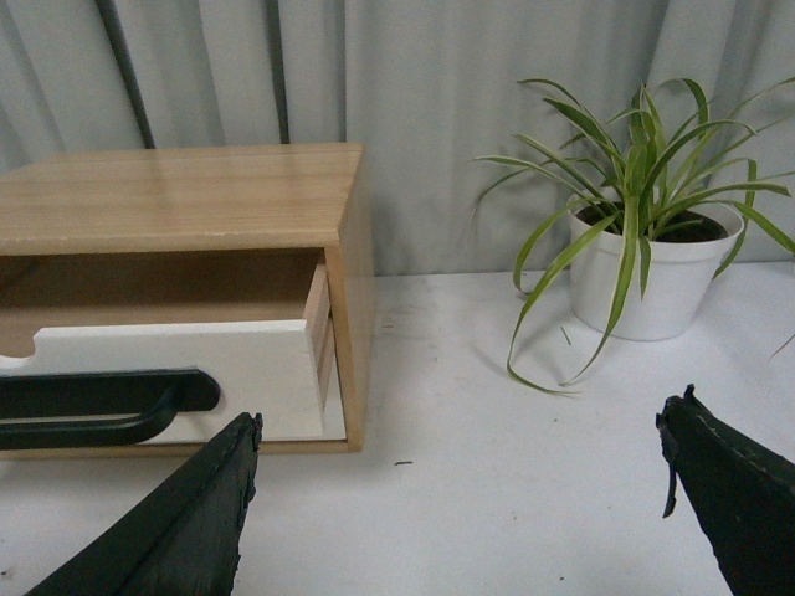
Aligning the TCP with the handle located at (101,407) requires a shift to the left.
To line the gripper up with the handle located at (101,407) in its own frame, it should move 17 centimeters left and 12 centimeters down.
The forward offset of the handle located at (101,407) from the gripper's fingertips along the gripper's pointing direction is 13 centimeters.
